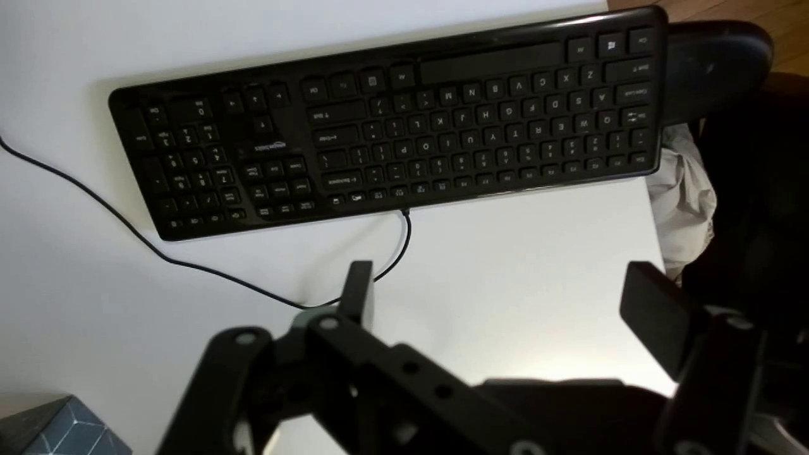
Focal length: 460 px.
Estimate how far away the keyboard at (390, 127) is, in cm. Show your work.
Physical size ≈ 44.7 cm
Edge pixels: (131, 166), (662, 88)
Size in pixels = √((662 - 131)² + (166 - 88)²) = 537 px
Depth = focal length · physical size / size in pixels = 460 · 44.7 / 537 = 38.3 cm
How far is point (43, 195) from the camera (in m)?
0.428
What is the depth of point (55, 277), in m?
0.471
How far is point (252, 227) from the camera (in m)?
0.425
